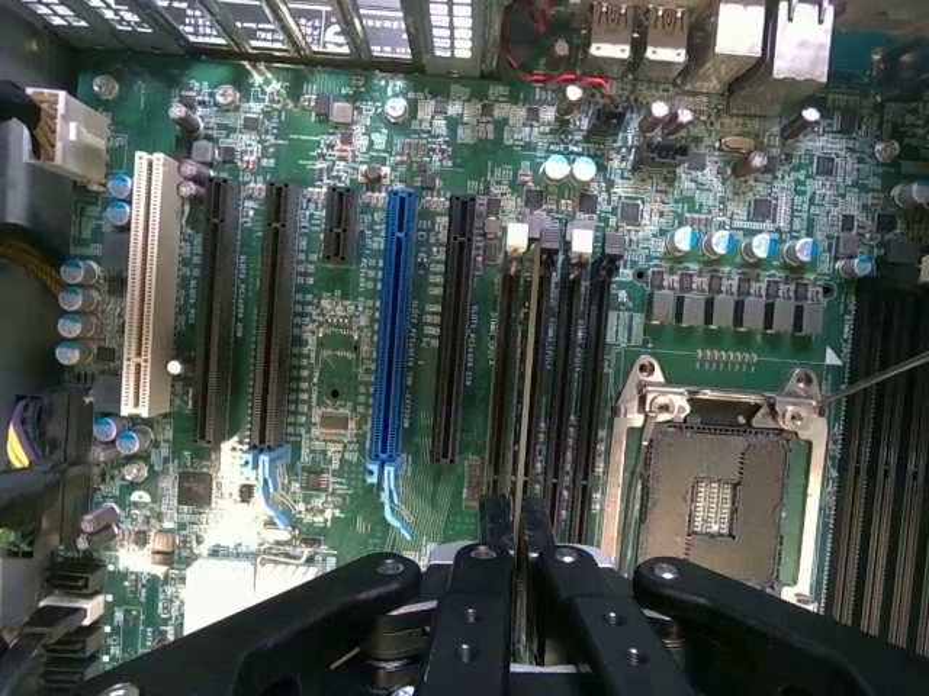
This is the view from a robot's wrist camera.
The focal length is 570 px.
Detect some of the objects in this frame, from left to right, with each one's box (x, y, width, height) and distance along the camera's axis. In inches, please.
white plastic power connector: [23, 87, 87, 99]; 6.8 in
green motherboard: [78, 54, 841, 610]; 7.5 in

